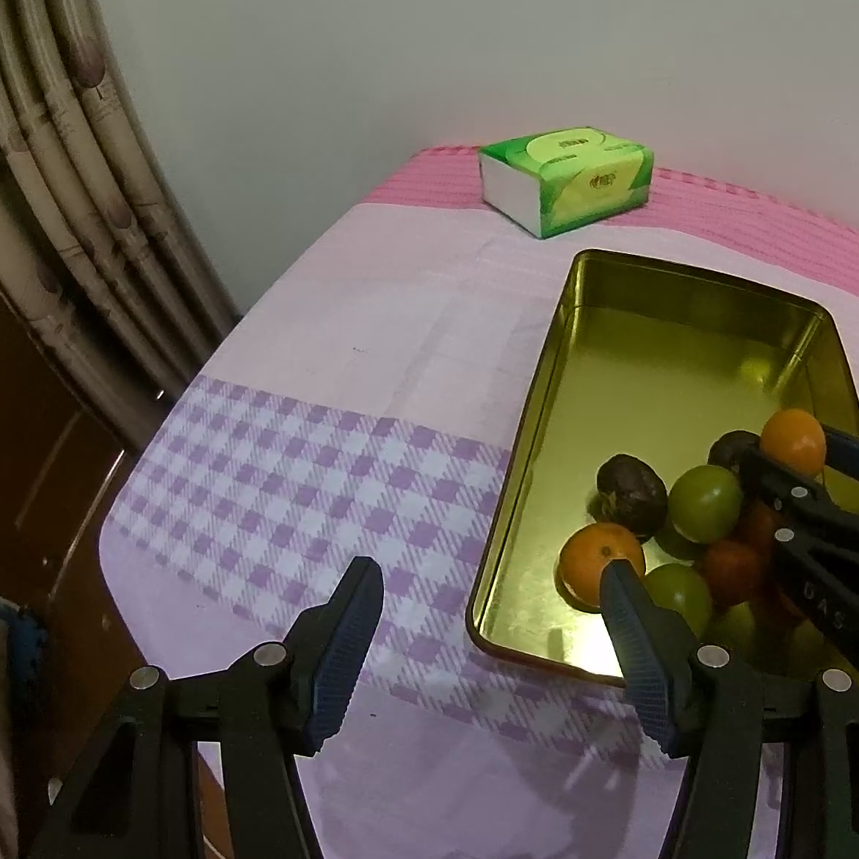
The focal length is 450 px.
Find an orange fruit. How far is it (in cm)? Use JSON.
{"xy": [595, 545], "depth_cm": 17.9}
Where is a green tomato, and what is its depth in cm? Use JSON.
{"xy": [705, 501], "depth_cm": 17.7}
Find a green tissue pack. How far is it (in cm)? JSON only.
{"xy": [562, 180], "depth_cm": 30.5}
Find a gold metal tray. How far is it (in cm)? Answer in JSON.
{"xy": [660, 359], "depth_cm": 26.5}
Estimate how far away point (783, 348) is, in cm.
25.8
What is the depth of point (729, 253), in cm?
32.5
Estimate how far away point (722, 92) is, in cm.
30.9
